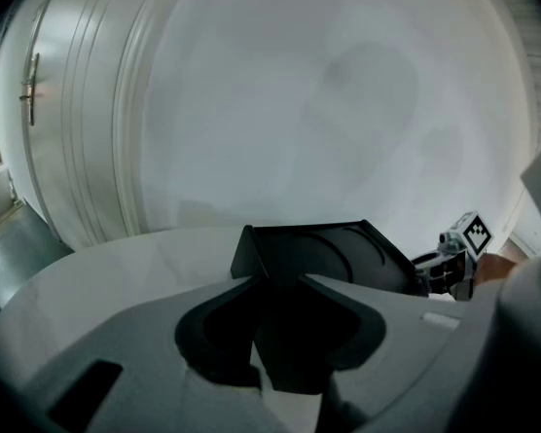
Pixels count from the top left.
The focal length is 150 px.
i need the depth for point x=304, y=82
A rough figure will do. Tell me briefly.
Roughly 7in.
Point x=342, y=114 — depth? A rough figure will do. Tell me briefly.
It's about 9in away.
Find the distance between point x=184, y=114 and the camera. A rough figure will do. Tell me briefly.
About 8in.
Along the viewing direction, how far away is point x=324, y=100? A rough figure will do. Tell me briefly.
It's roughly 8in from the lens.
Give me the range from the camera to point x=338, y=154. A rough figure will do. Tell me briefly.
Roughly 10in from the viewpoint.
